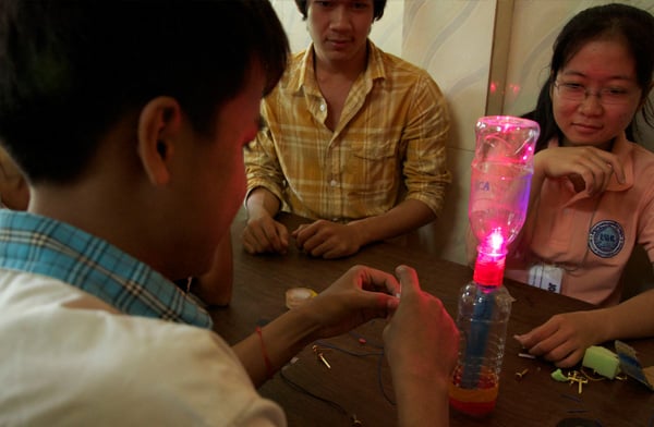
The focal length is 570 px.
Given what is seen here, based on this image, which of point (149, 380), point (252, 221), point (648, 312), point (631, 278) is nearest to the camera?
point (149, 380)

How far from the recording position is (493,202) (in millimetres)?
1013

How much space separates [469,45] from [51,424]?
1.83 metres

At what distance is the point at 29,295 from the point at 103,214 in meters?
0.13

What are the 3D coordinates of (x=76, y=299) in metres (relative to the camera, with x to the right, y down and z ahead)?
(-0.22, 0.08, 0.50)

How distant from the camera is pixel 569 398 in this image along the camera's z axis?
917 mm

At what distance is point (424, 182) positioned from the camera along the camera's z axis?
1.93 m

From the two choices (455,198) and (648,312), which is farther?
(455,198)

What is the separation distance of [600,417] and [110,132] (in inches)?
32.0

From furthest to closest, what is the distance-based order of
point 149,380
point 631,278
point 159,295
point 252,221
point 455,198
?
point 455,198 > point 631,278 > point 252,221 > point 159,295 > point 149,380

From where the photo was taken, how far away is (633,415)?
2.88 ft

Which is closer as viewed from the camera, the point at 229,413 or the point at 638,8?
the point at 229,413

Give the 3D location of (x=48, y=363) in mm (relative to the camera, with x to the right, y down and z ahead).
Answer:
(-218, 117, 444)

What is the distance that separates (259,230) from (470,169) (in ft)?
3.15

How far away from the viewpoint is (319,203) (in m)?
2.01

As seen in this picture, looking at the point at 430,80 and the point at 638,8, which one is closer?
the point at 638,8

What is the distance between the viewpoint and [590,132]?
56.6 inches

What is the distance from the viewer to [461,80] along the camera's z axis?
2.02 meters

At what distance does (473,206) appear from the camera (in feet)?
3.41

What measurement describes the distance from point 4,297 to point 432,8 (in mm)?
1837

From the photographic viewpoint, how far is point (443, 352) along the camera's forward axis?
854 mm

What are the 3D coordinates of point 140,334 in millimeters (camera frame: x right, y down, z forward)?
(-152, 99, 462)

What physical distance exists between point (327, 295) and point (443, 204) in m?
1.19
